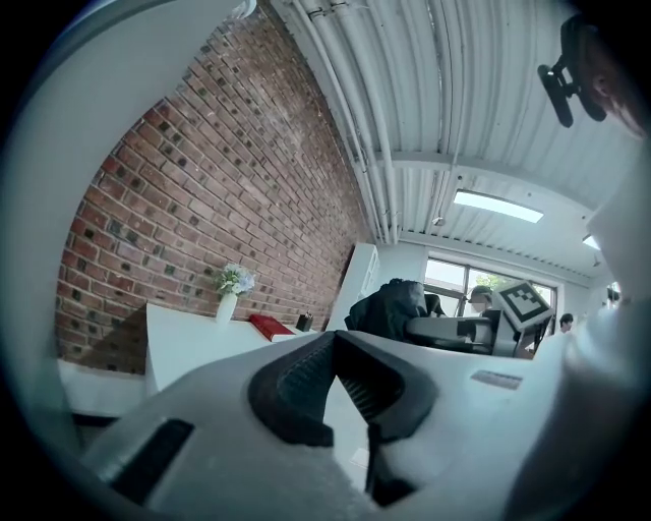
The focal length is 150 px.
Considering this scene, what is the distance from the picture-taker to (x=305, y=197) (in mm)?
1133

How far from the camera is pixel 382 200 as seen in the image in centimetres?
199.5

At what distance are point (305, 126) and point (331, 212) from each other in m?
0.790

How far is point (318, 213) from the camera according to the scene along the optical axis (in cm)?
132.5

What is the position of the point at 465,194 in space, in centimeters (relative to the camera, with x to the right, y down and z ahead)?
(148.1, -70.6, 127.7)

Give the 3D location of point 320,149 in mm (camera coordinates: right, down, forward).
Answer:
(-74, -931, 1130)

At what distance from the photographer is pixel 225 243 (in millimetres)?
693

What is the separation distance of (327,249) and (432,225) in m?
2.267

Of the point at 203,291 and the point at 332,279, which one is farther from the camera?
the point at 332,279

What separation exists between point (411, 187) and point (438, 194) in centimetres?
41.9

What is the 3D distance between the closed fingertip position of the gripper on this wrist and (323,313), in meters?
1.823

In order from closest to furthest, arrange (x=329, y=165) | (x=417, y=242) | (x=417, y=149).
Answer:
(x=329, y=165), (x=417, y=149), (x=417, y=242)

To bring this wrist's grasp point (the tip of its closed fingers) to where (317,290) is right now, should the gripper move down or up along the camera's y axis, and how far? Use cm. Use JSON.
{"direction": "down", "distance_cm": 27.6}

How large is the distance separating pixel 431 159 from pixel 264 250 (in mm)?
1913

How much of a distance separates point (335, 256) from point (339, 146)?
3.923 ft

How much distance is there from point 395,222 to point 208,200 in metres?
2.408

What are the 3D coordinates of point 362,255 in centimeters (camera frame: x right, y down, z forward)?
(43.6, -4.5, 199.9)

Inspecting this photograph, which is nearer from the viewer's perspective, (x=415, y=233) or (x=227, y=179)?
(x=227, y=179)

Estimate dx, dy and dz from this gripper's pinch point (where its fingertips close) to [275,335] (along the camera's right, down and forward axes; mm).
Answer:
(-303, 358, 644)

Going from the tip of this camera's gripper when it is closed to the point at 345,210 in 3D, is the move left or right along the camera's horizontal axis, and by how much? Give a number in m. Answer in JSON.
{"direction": "right", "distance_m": 0.175}

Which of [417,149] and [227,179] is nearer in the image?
[227,179]

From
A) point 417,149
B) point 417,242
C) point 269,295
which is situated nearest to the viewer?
point 269,295

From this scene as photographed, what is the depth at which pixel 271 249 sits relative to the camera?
37.95 inches

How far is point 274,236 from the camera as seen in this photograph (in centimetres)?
96.3

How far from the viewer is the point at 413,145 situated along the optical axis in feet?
4.606

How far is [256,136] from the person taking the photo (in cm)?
66.4

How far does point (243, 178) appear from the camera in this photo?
2.259 feet
